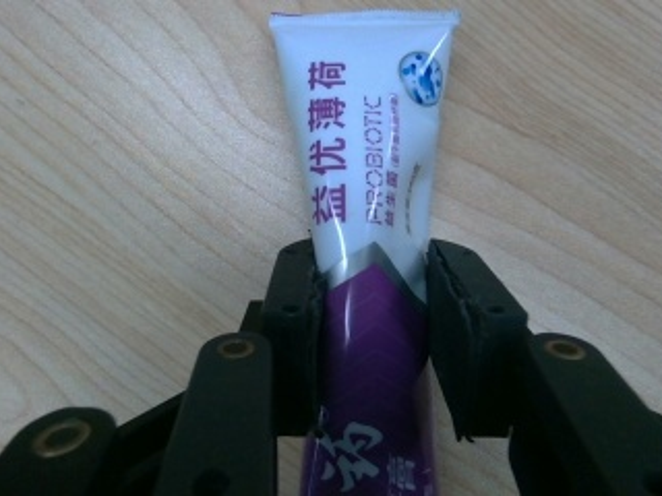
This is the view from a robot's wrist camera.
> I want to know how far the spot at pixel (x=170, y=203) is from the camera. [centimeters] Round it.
12 cm
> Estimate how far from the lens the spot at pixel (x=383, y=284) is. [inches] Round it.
3 in
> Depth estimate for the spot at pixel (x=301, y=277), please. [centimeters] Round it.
8 cm
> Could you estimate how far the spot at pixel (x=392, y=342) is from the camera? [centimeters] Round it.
8 cm
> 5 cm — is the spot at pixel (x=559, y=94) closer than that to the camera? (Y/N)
N
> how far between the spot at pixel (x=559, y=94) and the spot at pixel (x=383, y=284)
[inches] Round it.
3 in
